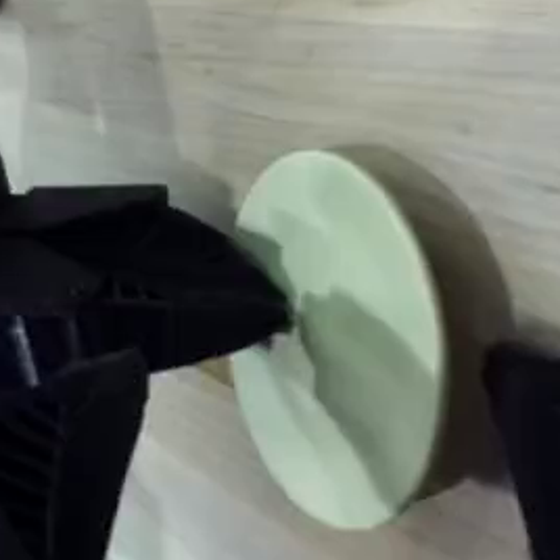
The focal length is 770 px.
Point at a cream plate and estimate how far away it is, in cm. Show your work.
Location: (339, 387)
Edges: (334, 525), (345, 159)
Size in pixels = sqrt((345 - 334)^2 + (525 - 159)^2) = 366 px
True size ≈ 11.1 cm
Depth = focal length * true size / size in pixels = 770 * 11.1 / 366 = 23.4 cm
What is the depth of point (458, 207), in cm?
20.8
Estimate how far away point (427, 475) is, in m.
0.206
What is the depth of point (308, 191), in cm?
23.0
